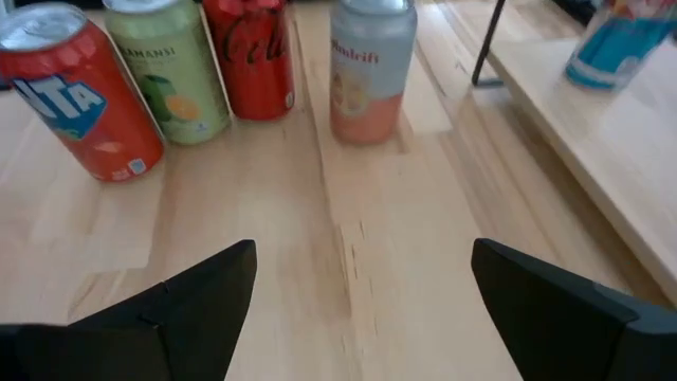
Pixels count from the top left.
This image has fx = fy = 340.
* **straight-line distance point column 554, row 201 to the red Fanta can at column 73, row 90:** 36.7 centimeters
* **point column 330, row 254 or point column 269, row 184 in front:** point column 330, row 254
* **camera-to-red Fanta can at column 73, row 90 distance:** 21.8 centimeters
